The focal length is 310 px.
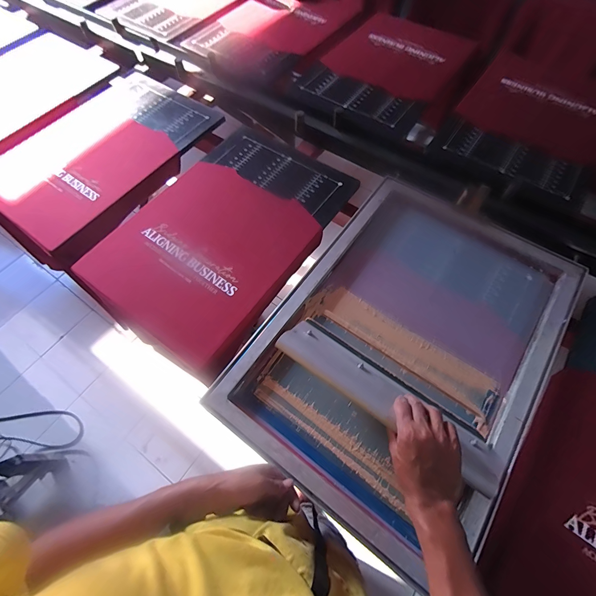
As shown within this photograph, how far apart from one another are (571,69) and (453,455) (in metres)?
1.582

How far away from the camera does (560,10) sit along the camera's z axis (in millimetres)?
1108

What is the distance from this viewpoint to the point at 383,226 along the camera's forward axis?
717 millimetres

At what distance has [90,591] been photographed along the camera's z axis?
0.227 m

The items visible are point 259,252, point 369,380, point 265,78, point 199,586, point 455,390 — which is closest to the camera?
point 199,586

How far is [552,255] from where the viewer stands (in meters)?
0.626

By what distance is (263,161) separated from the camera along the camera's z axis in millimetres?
817

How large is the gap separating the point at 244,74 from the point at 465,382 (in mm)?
1059

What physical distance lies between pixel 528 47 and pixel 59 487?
99.25 inches

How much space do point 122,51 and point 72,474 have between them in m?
1.591

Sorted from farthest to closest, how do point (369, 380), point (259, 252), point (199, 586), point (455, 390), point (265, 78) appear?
point (265, 78), point (259, 252), point (455, 390), point (369, 380), point (199, 586)

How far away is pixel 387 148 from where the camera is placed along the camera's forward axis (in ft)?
2.859

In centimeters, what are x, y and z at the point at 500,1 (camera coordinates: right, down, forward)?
(84.8, -124.4, 128.7)

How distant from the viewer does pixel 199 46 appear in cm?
107.9

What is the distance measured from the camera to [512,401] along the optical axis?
52.5 cm

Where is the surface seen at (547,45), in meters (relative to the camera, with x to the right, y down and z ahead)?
(0.949, -0.962, 1.168)

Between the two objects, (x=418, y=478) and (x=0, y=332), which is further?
(x=0, y=332)

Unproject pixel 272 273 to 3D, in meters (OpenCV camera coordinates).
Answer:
(-0.054, -0.052, 0.654)

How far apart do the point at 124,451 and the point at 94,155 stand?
45.77 inches

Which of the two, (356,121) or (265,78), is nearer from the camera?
(356,121)

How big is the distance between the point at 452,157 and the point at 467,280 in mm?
380

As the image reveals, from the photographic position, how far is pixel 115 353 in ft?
4.686
